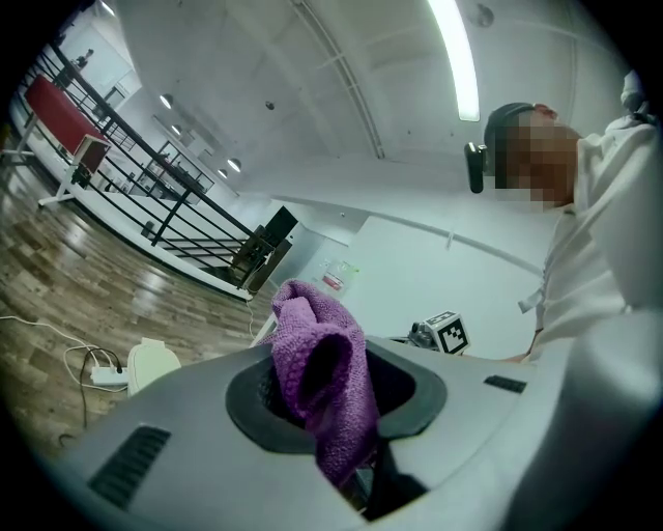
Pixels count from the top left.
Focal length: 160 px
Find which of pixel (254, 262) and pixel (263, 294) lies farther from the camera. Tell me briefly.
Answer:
Pixel (263, 294) is further away.
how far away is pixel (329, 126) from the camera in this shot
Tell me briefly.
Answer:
Its depth is about 8.0ft.
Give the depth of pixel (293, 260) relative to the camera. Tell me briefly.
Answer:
About 16.5ft.
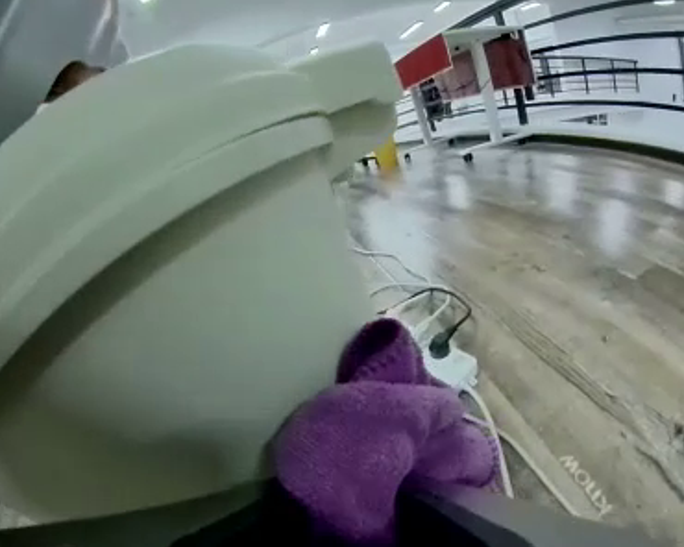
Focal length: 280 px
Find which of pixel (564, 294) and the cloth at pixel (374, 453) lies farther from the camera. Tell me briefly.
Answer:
Pixel (564, 294) is further away.
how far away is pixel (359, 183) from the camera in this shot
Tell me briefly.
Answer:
Its depth is about 7.4ft.
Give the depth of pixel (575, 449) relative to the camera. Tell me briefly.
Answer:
About 0.7ft.
